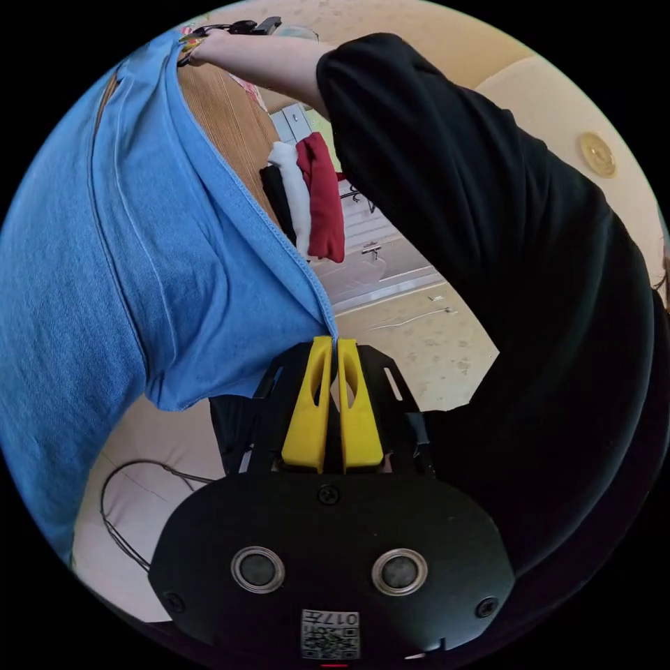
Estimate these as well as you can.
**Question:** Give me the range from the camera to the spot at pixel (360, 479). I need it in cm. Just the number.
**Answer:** 4.9

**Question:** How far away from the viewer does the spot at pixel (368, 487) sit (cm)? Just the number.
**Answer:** 4.7

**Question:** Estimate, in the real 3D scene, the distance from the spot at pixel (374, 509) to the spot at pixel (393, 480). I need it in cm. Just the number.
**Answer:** 1.1

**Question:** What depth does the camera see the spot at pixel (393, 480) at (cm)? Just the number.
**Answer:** 4.9

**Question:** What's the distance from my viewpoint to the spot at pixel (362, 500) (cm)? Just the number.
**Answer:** 4.4

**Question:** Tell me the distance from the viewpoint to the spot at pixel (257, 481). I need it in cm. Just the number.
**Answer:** 4.7

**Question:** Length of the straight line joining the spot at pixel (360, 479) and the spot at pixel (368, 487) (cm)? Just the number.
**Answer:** 0.4

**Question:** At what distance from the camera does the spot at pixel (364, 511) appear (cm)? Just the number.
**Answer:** 4.1

